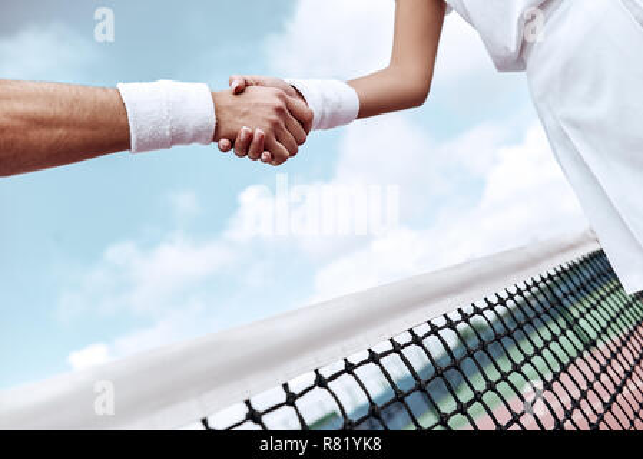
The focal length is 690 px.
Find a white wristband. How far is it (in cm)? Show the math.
Position in the image: (168, 114)
Edge pixels: (128, 112), (215, 116)
Size in the image = √((215 − 128)² + (116 − 112)²) = 87 px
True size ≈ 8.0 cm
Distance from the camera = focal length × true size / size in the image = 690 × 8.0 / 87 = 63.4 cm
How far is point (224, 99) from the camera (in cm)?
69.8
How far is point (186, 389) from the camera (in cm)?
45.9
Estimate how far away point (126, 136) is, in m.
0.615
